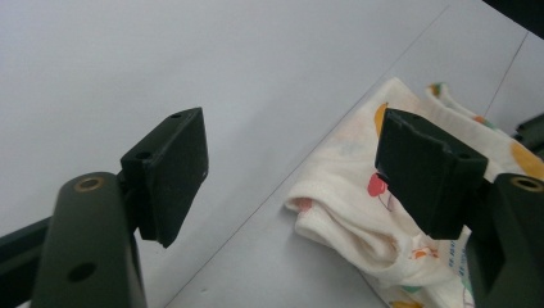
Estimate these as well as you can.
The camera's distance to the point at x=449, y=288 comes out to 14.9 centimetres.
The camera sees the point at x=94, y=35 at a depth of 18.8 centimetres.
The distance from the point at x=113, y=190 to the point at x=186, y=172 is 2.5 centimetres.
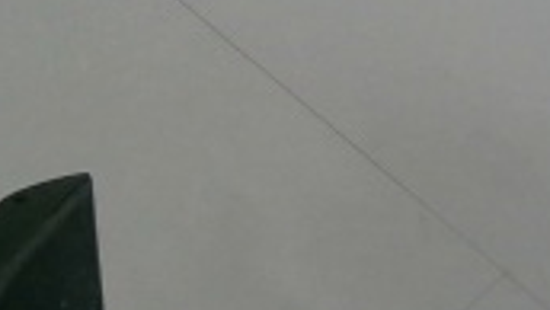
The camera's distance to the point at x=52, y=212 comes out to 8.4 centimetres.
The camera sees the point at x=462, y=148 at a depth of 20.3 centimetres.
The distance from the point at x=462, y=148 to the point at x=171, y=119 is 8.7 centimetres.
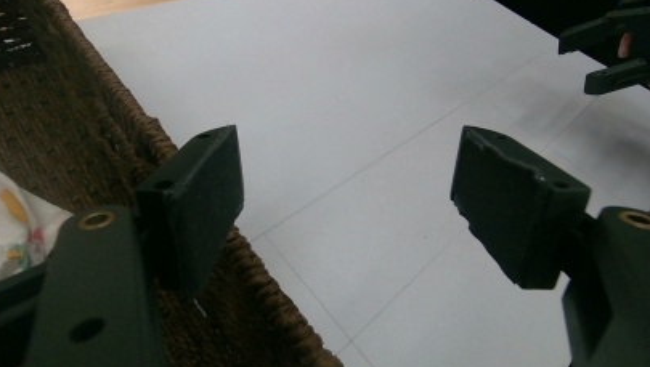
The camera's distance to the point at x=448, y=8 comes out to 51.7 centimetres.
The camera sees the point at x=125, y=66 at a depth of 31.8 centimetres.
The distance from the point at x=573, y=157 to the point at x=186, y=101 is 39.5 centimetres.
